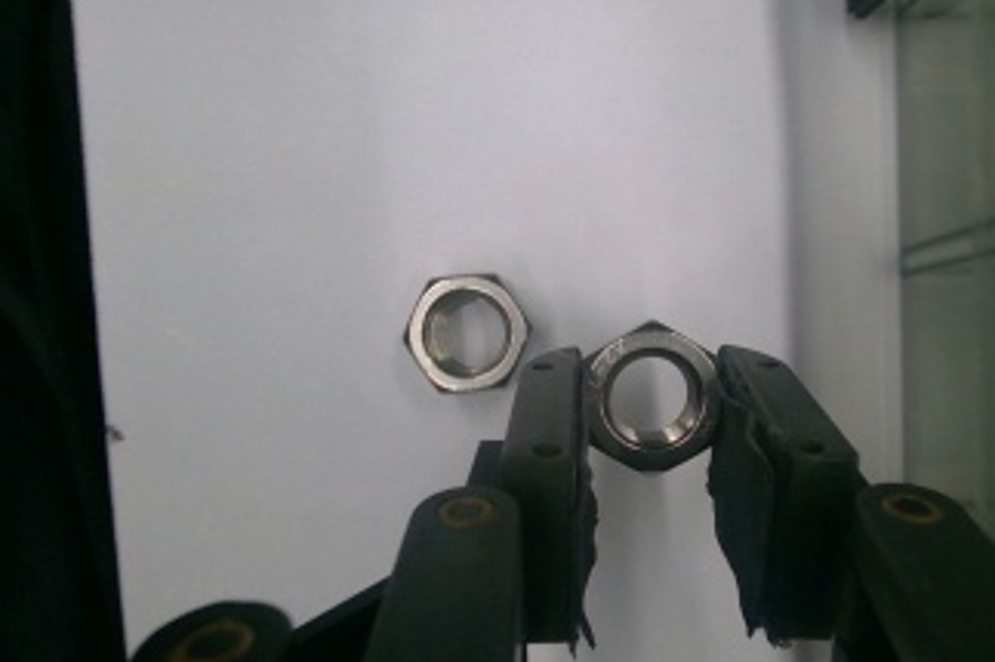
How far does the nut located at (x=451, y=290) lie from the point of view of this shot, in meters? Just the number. 0.118
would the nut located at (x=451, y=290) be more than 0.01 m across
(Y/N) Y.
